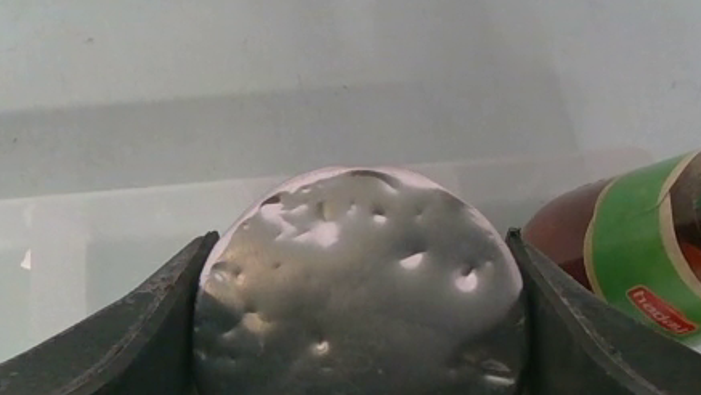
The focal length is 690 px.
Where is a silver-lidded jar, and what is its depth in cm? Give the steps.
Pixel: (358, 341)
Endpoints: (193, 338), (526, 338)
Span in the image = 526 - 193 = 333 px
Physical span ~ 5.4 cm
Depth = focal length * physical span / span in the image = 690 * 5.4 / 333 = 11.2 cm
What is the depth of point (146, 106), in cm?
30.1
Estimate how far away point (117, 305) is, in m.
0.104
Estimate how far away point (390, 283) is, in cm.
11.4
